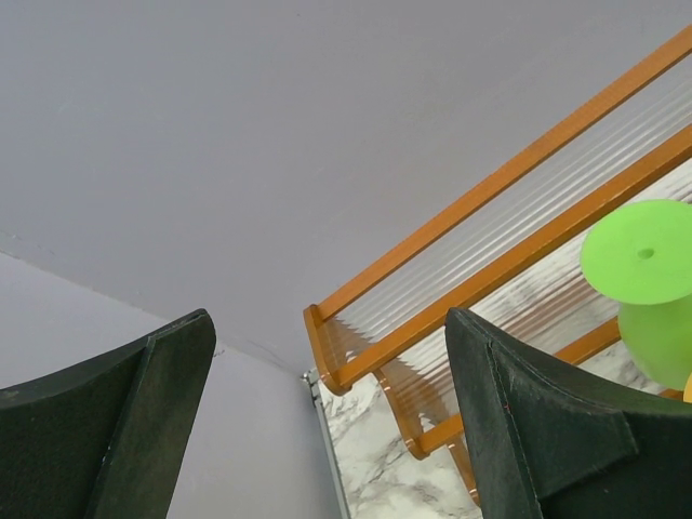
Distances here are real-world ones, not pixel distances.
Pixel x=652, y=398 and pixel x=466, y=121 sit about 54.8 centimeters from each other.
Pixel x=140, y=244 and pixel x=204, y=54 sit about 26.3 centimeters from each other.
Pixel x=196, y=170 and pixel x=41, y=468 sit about 49.1 centimeters from each other.
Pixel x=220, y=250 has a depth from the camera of 60.4 centimeters.
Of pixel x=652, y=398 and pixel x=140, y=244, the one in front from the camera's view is pixel x=652, y=398.
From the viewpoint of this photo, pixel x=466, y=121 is 56.5 centimeters away.
